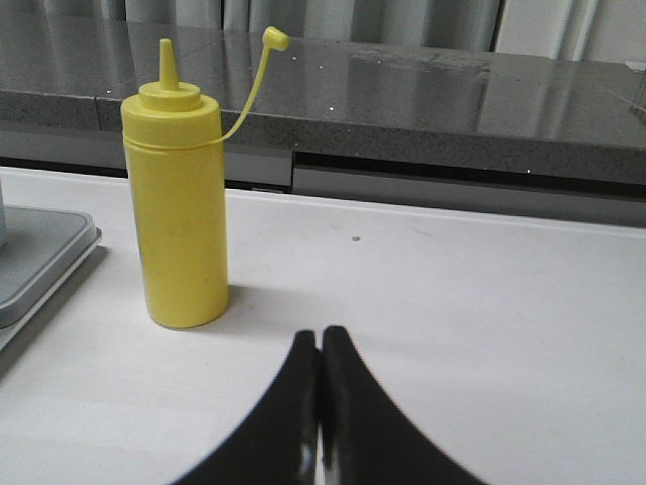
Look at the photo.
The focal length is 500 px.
I need the actual distance from the seasoning at [181, 223] to pixel [398, 253], not the on-screen one. Answer in millimeters.
=> 238 millimeters.
Would pixel [412, 362] be more than 700 millimeters from the camera in this shot? Answer yes or no.
=> No.
distance from camera to the seasoning at [181, 223]? Answer in millimeters.
=> 323 millimeters.
dist pixel [136, 160] to pixel [597, 162]? Answer in millimeters.
=> 466 millimeters.
What's the distance between pixel [336, 415] and pixel [501, 465]? Answer in millimeters.
=> 251 millimeters.
